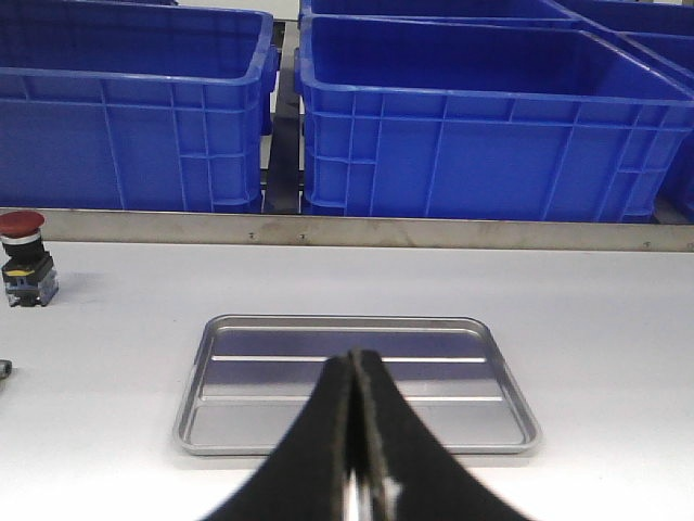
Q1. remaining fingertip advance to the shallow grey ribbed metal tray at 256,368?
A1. 248 mm

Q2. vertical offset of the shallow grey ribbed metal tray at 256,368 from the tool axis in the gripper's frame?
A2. down: 155 mm

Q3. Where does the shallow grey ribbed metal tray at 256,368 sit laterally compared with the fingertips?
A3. left: 71 mm

